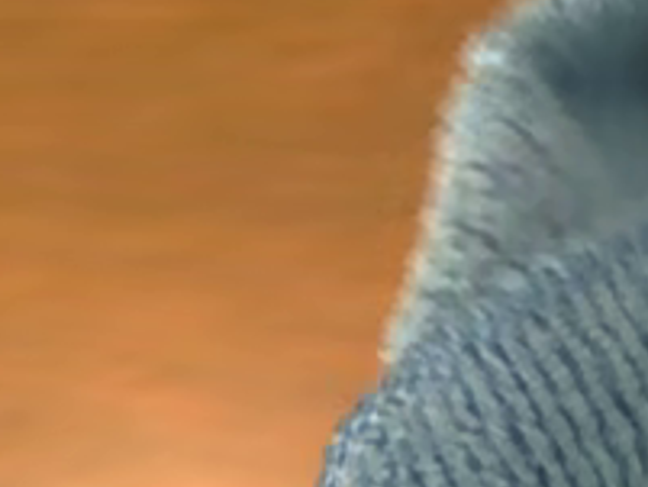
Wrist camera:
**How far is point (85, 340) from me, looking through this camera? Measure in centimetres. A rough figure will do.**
Around 27 cm.

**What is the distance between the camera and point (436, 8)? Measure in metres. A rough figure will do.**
Somewhere near 0.26 m.

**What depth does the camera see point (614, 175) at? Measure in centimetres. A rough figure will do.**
Approximately 24 cm.

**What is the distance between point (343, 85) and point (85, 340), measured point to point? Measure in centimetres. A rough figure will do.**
About 9 cm, straight-line.

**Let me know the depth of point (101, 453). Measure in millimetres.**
Depth: 270 mm.

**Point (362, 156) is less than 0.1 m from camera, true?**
no

